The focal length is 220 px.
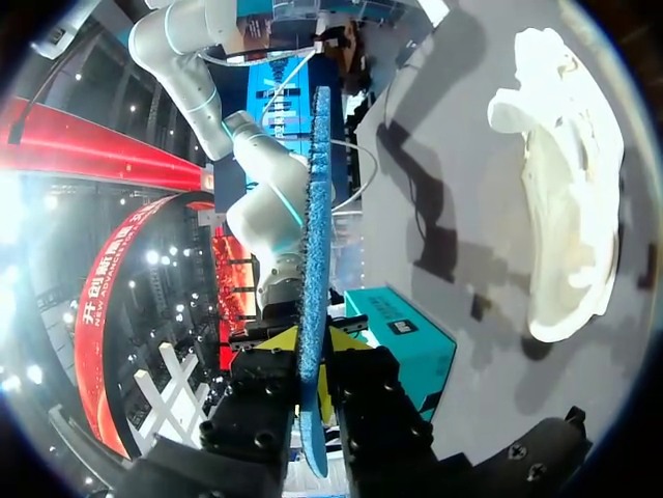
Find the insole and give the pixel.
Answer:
(316, 208)

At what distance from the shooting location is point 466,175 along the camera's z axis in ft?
0.938

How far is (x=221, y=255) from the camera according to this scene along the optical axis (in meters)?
6.718

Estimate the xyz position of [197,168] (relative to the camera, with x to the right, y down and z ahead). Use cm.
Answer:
(-366.1, -229.4, 525.6)

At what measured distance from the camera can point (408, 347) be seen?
0.347 meters

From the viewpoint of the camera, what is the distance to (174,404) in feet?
11.033

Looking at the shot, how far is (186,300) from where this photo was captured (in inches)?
219.13

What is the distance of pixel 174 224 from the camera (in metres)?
5.084

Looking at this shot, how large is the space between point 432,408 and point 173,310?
6523mm

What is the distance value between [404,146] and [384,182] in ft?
0.539

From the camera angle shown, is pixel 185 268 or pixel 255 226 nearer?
pixel 255 226

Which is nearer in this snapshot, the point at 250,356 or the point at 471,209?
the point at 250,356

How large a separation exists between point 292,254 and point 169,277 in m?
6.238

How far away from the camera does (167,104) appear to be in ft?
12.643

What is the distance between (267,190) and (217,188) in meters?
2.094

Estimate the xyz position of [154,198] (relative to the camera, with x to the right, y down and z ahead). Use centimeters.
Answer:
(-437.5, -128.1, 430.8)

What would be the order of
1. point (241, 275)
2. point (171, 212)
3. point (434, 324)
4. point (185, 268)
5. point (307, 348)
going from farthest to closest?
point (241, 275), point (185, 268), point (171, 212), point (434, 324), point (307, 348)

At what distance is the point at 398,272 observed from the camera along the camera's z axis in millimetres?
593
